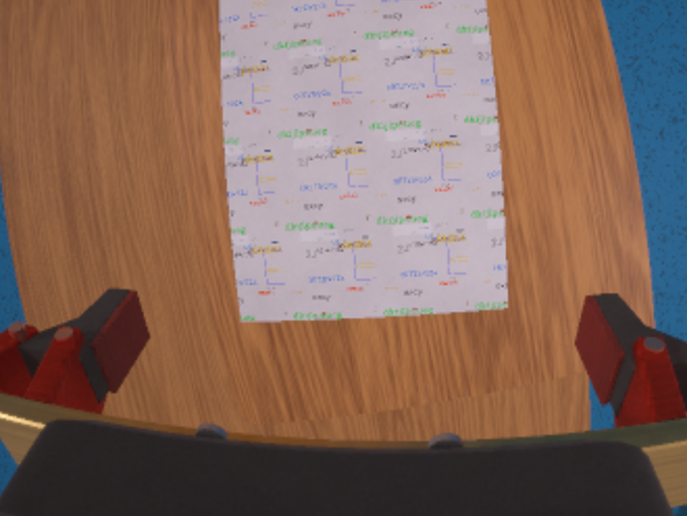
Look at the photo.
* **point (484, 78) left or right of hand:** Right
* **end effector to the sheet of paper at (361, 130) axial:** 0.267 meters
* **measured depth of point (484, 78):** 0.364 meters
* **point (194, 406) lateral offset relative to the gripper:** Left: 0.164 meters
